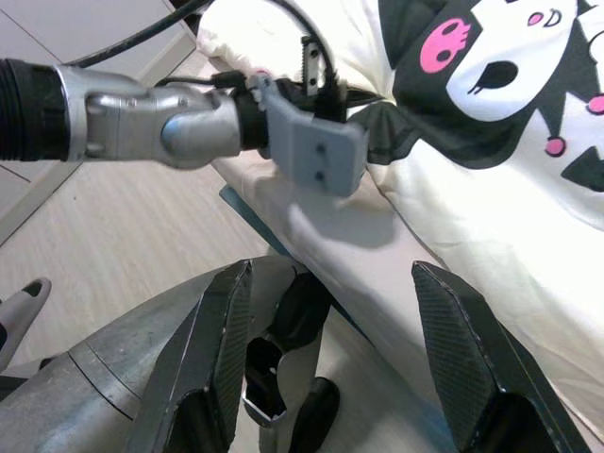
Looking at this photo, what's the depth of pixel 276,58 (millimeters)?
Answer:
Looks like 338 millimeters.
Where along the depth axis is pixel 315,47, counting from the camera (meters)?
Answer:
It's roughly 0.237 meters from the lens.
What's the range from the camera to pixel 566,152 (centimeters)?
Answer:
Looks like 18.6 centimeters.
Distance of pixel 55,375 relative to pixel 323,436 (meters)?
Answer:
Roughly 0.570 meters.
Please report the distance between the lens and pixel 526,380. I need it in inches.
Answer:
Roughly 2.7 inches.
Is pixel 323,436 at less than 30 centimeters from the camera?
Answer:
No.
